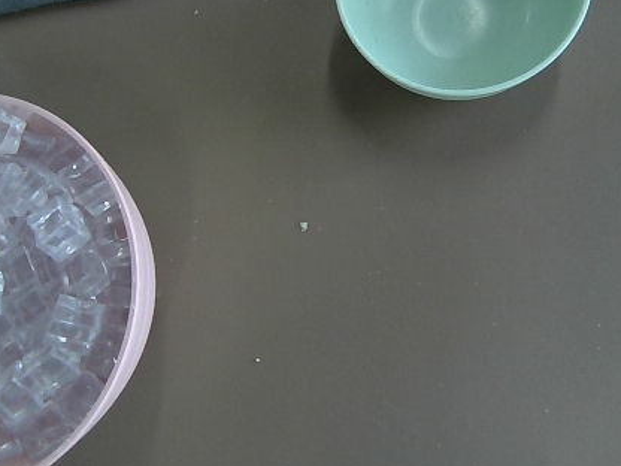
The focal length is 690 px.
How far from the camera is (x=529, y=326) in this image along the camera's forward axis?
0.384 metres

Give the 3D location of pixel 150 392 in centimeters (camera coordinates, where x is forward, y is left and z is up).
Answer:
(41.6, 9.4, -9.3)

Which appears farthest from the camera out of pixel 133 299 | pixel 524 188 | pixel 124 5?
pixel 124 5

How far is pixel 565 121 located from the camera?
1.288ft

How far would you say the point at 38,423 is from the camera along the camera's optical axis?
356mm

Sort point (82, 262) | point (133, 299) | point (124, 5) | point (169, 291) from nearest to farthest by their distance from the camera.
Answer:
point (133, 299), point (82, 262), point (169, 291), point (124, 5)

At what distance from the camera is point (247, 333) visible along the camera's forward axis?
1.347 ft

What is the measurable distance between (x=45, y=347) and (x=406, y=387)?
194mm

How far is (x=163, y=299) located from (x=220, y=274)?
0.038 m

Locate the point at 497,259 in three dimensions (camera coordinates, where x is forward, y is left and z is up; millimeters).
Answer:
(391, -106, -15)

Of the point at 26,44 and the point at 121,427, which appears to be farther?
the point at 26,44

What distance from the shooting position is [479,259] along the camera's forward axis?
39.3 cm

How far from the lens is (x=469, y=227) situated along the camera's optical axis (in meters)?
0.395

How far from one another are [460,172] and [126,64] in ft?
0.735

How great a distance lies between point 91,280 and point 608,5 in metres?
0.331

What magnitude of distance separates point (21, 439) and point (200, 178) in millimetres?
172

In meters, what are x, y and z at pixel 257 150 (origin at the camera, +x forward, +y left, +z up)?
(0.422, 0.032, 0.051)

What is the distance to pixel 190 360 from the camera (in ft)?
1.359

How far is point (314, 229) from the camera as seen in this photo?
41.1 cm

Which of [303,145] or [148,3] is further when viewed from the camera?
[148,3]

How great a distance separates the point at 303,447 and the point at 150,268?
0.137m

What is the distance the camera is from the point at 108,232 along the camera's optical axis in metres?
0.357

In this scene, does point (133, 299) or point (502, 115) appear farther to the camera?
point (502, 115)
